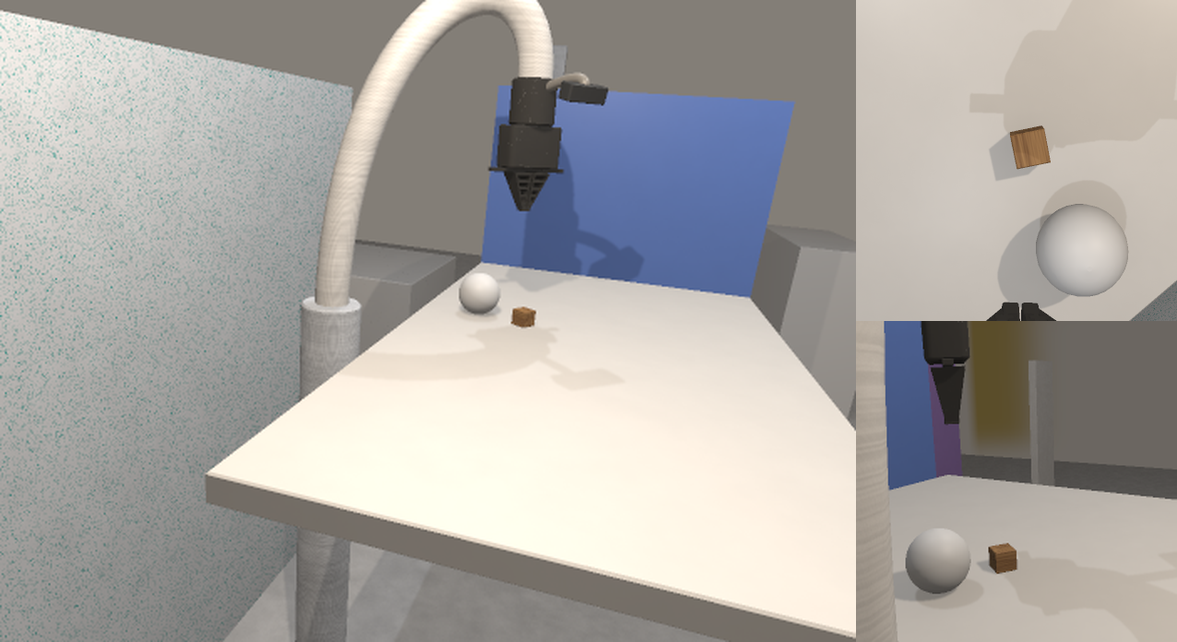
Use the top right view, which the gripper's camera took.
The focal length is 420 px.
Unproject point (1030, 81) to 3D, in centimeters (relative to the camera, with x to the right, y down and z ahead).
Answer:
(1.1, -6.0, 32.2)

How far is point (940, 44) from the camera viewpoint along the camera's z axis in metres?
0.316

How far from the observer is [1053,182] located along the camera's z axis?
0.337 m

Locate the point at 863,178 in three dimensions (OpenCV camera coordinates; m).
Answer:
(-0.122, 0.014, 0.333)

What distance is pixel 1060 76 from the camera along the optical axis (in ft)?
1.057

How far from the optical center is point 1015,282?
35.2 cm

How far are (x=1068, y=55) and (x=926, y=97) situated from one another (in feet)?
0.368

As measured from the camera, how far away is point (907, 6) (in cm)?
31.1

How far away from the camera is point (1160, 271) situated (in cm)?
35.2

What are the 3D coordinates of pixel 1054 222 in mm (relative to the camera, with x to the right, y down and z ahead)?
(27, 44, 297)

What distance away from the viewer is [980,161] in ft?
1.091

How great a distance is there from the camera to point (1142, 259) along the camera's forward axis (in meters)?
0.350

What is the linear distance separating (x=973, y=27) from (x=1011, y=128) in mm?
80

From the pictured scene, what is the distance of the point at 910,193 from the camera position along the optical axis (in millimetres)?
336
